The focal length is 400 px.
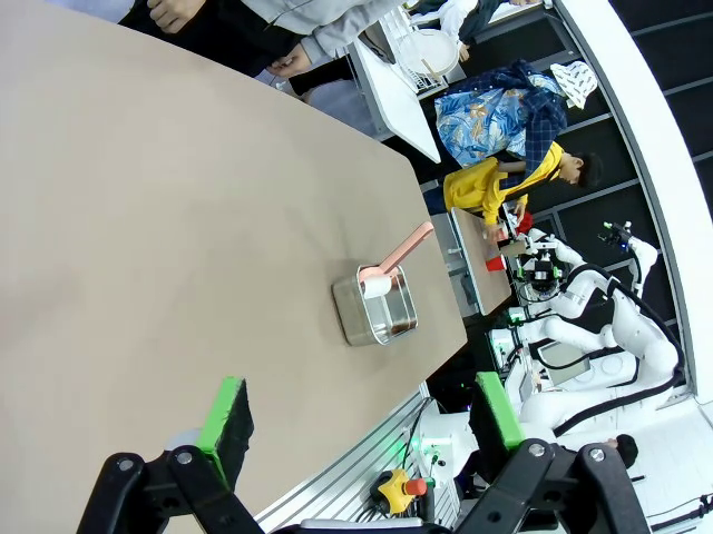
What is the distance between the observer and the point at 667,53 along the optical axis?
306.3 centimetres

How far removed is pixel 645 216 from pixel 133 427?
4.746m

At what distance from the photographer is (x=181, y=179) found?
0.422 meters

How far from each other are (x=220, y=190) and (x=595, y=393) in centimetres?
90.9

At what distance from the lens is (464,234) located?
209.9cm

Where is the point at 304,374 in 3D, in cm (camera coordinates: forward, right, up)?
(50.7, -6.5, -13.1)

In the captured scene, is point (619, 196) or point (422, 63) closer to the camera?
point (422, 63)

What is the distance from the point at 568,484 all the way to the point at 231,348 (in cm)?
38.0

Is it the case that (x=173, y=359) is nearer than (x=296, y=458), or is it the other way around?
(x=173, y=359)

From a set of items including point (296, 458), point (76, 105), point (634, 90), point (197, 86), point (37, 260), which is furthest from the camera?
point (634, 90)

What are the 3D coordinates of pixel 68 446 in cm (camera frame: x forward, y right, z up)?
(23.3, -21.9, -13.3)

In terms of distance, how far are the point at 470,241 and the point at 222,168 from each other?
1.863 m

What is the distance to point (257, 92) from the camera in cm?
60.8

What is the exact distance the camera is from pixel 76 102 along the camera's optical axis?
31.4 centimetres

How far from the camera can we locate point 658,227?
11.380 feet

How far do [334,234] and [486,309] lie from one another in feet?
5.148

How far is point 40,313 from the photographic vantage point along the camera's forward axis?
0.814ft

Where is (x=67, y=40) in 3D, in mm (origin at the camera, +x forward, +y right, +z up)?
(307, -314, 254)

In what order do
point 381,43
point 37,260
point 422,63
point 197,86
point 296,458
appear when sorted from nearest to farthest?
1. point 37,260
2. point 296,458
3. point 197,86
4. point 381,43
5. point 422,63

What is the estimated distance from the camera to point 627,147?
355.8 cm

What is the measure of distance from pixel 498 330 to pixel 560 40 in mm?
3822

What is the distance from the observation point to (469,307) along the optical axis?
213.7 centimetres

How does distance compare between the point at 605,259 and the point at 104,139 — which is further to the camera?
the point at 605,259
